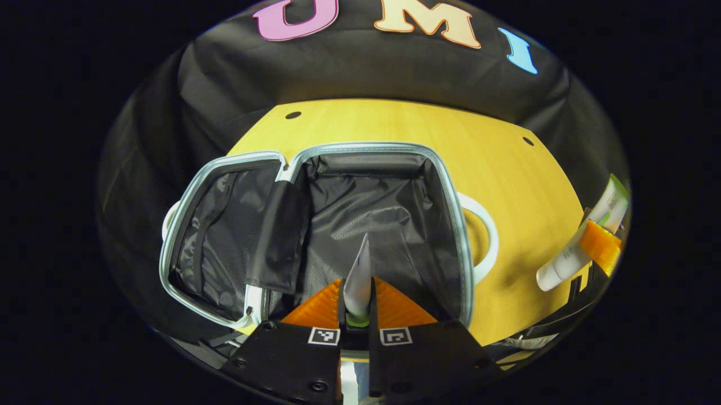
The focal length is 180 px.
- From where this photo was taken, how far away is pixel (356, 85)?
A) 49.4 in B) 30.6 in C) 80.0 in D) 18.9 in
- D) 18.9 in
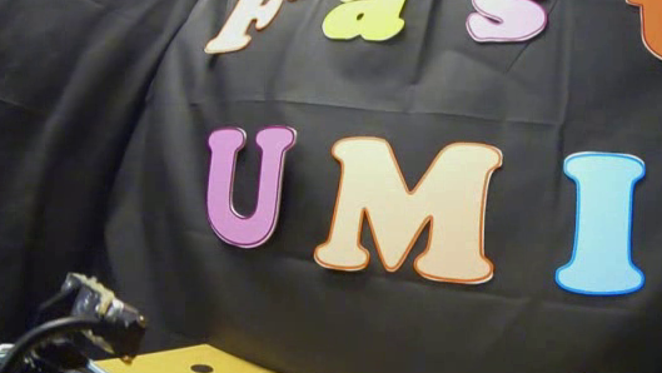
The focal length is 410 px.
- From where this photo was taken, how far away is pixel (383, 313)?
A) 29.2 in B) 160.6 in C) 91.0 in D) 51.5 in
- A) 29.2 in
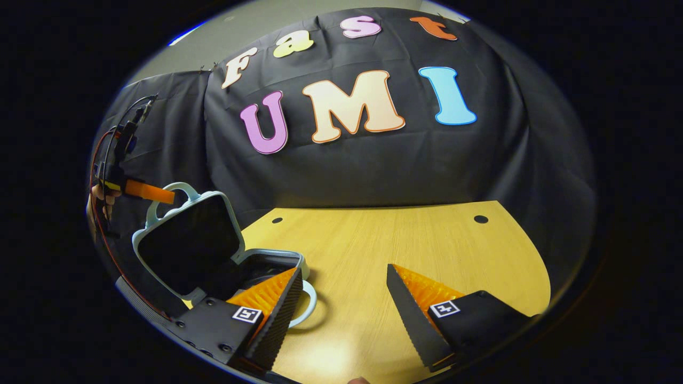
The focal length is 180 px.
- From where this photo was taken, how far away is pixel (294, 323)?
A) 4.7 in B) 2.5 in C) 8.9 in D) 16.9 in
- C) 8.9 in
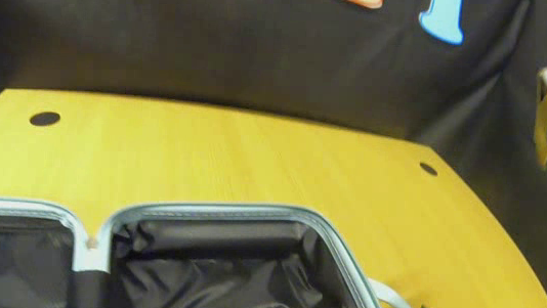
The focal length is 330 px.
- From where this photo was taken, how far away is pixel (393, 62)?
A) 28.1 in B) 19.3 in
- A) 28.1 in
